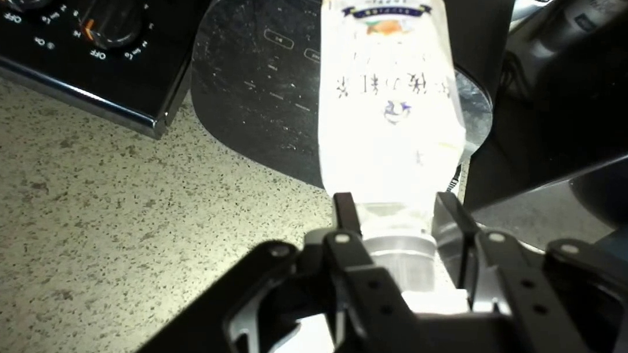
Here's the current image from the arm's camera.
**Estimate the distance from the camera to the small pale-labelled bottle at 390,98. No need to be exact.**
169 millimeters

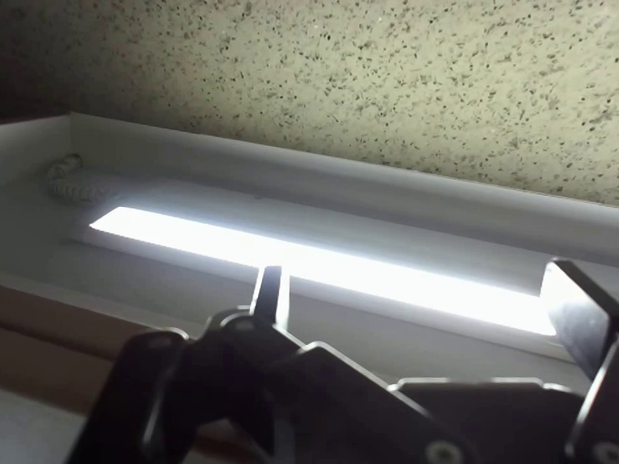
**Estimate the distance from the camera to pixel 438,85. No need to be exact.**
346 millimeters

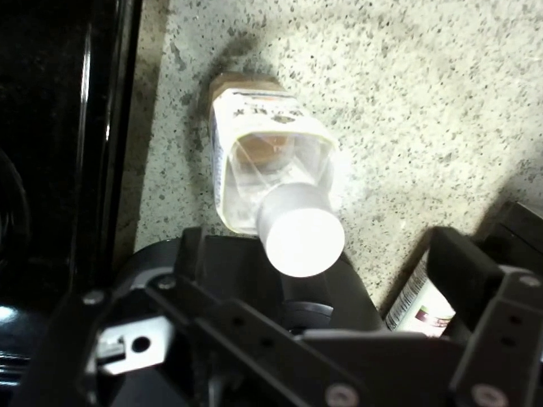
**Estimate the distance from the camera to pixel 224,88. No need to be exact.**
271 millimeters

